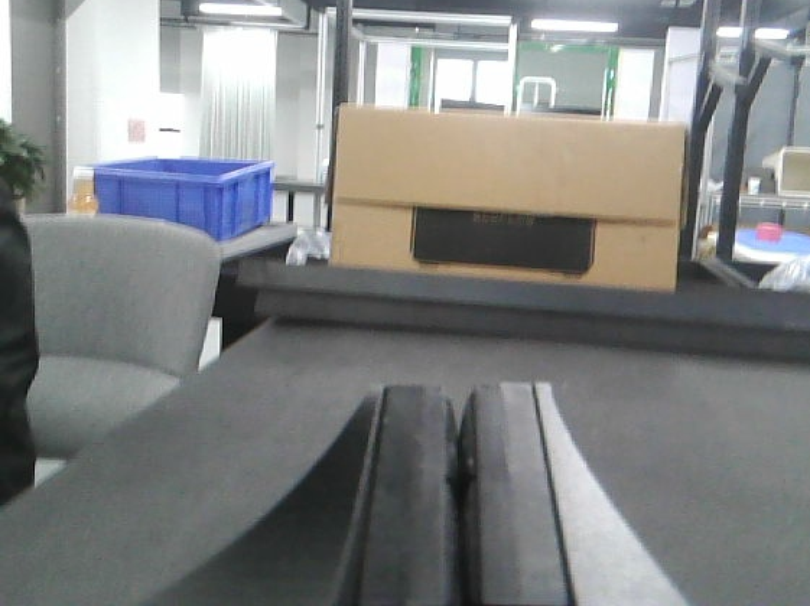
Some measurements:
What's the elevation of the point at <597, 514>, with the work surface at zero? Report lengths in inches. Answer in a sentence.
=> It's 8.7 inches up.
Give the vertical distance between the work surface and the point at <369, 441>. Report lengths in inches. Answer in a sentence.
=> Its height is 8.7 inches.
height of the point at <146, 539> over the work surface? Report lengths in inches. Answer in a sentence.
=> Its height is 0.0 inches.
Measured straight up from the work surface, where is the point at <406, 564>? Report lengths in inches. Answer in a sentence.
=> It's 8.6 inches up.
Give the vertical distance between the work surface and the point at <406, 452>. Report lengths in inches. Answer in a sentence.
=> It's 8.7 inches up.
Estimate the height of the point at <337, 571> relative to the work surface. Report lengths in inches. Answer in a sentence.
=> Its height is 8.5 inches.
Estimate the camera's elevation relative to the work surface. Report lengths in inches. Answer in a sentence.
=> It's 10.3 inches up.
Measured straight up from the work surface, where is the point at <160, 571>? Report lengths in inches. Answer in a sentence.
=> It's 0.0 inches up.
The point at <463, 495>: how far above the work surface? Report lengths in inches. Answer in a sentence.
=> Its height is 8.6 inches.
